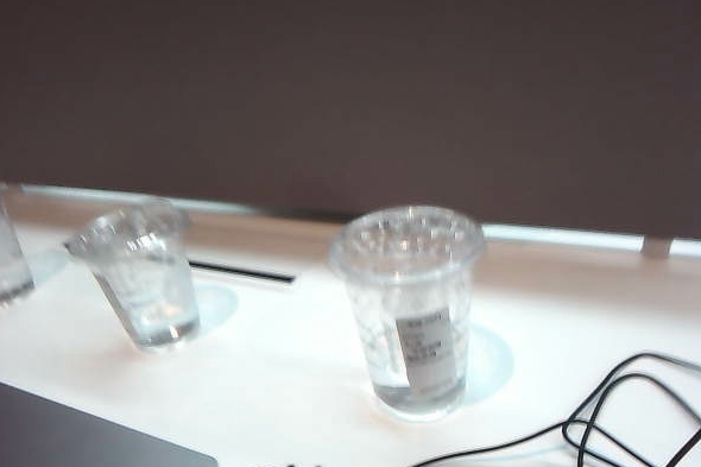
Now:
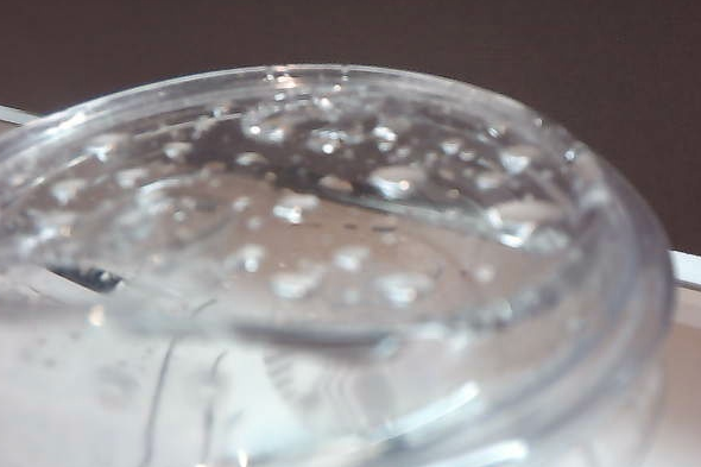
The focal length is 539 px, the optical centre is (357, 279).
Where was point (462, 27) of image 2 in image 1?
[436, 145]
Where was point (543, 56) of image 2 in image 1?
[472, 155]
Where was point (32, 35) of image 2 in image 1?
[186, 155]
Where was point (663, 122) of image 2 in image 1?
[525, 178]
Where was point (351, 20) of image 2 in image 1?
[383, 143]
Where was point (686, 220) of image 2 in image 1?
[544, 217]
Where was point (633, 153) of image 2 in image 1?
[517, 191]
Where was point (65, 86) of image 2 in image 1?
[206, 182]
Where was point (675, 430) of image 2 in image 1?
[539, 298]
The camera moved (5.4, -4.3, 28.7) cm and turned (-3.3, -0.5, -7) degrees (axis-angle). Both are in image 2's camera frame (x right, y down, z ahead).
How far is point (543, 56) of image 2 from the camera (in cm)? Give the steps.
In image 1: (472, 155)
Lens distortion: small
With the camera's turn undone = (472, 155) rotated by (3.3, 0.5, 7) degrees = (495, 137)
Parallax in y = 137 - 56 = 81 px
Pixels from centre = 137 - 279 = -142 px
Depth = (focal length * move down - pixels from centre * move ahead) / parallax = (539 * (-4.3) - (-142) * 28.7) / 81 = (-2317.7 - (-4075.4)) / 81 = 1757.7 / 81 = 21.7 cm
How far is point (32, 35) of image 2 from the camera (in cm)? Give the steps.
In image 1: (186, 155)
Lens distortion: small
With the camera's turn undone = (186, 155) rotated by (3.3, 0.5, 7) degrees = (207, 102)
Parallax in x = 207 - 32 = 175 px
Pixels from centre = 207 - 357 = -150 px
Depth = (focal length * move right - pixels from centre * move ahead) / parallax = (539 * 5.4 - (-150) * 28.7) / 175 = (2910.6 - (-4305)) / 175 = 7215.6 / 175 = 41.2 cm
